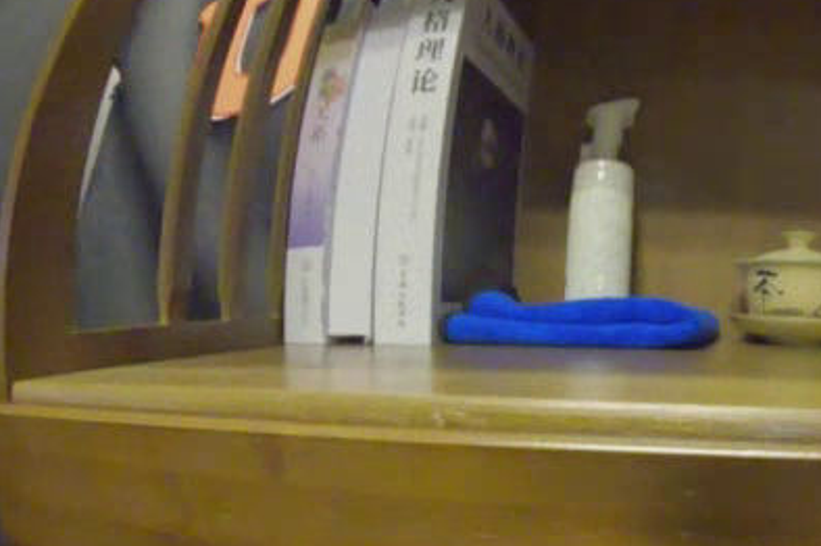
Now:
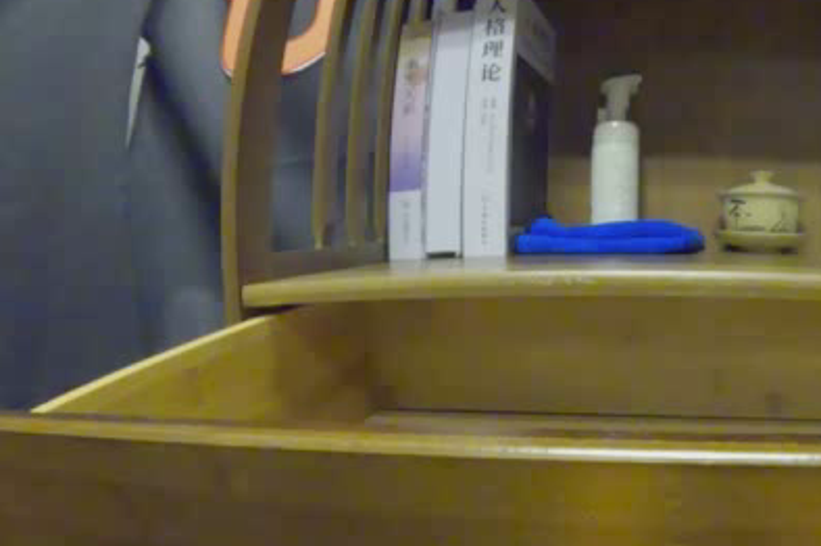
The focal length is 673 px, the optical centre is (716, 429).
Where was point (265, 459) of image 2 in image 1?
moved
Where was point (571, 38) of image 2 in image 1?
[555, 56]
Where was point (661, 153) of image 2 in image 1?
[665, 206]
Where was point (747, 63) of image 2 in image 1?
[778, 90]
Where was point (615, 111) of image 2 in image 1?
[604, 147]
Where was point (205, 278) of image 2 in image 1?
hidden
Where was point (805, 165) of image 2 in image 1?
out of view
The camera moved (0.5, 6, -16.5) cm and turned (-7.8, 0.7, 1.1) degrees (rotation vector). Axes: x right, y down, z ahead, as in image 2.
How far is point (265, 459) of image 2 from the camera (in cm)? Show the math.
In image 1: it moved, so can't triangulate
Depth: about 12.5 cm
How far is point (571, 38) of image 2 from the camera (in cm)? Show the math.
In image 1: (555, 56)
Lens distortion: too large to triangulate
Depth: about 55.3 cm
